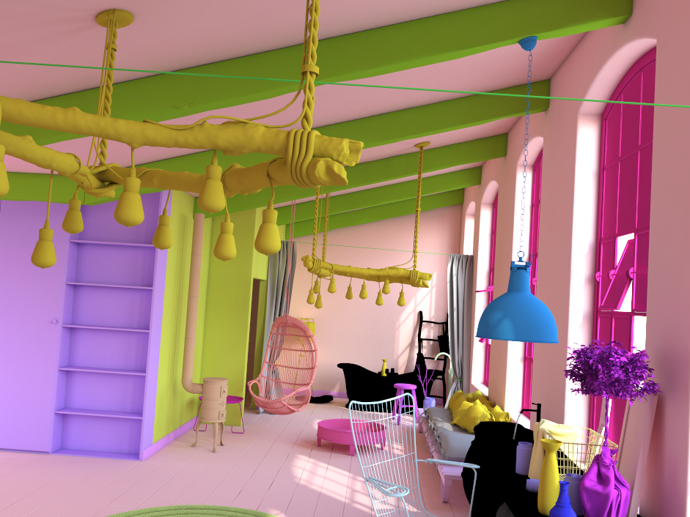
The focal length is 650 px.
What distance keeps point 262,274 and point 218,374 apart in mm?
1760

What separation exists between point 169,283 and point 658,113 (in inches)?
219

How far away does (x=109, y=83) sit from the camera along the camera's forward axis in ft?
11.4

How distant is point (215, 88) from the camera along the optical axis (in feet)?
14.2

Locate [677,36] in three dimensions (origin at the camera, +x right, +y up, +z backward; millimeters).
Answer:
(1810, 1213, -3544)

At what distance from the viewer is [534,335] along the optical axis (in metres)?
3.96

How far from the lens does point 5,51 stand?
364 centimetres

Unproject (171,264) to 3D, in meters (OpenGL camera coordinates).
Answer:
(-2.03, -0.07, -7.66)

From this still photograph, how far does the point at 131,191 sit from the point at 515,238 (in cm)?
596

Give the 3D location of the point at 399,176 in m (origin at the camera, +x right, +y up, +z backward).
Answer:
(0.69, 1.05, -8.31)

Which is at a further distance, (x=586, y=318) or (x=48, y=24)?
(x=586, y=318)

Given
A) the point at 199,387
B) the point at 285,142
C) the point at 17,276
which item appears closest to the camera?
the point at 285,142

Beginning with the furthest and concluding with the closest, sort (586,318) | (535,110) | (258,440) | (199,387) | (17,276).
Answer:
(258,440) > (199,387) > (17,276) > (535,110) > (586,318)

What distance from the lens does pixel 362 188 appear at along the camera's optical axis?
10210 mm

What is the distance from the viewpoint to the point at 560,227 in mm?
5596

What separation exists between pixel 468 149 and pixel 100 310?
486 centimetres

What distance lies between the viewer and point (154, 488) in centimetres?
610

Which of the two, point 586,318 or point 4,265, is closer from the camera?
point 586,318

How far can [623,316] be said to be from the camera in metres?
4.59

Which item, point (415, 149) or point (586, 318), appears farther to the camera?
point (415, 149)

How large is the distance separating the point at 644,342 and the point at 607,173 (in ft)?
32.9

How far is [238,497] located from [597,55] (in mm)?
4834

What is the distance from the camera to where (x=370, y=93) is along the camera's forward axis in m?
5.63
